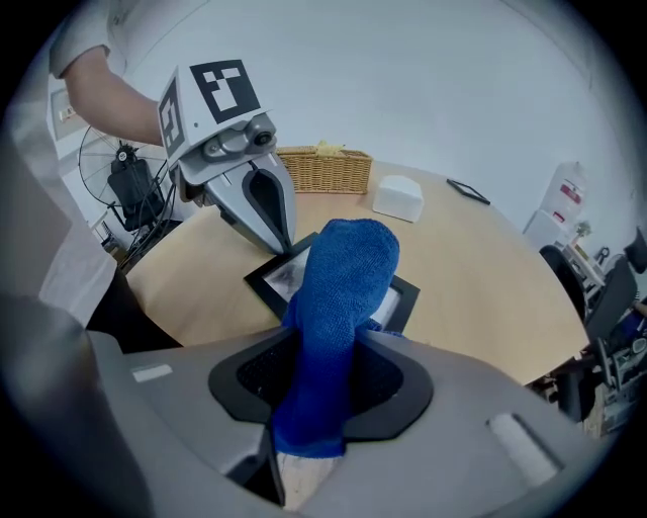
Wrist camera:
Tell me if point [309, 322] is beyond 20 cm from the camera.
No.
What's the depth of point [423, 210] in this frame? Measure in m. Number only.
0.311
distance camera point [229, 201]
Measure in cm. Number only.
11.3
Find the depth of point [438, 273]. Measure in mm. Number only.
174
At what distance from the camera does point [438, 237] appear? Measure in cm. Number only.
23.6
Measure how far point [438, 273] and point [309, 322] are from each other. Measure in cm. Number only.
18.4
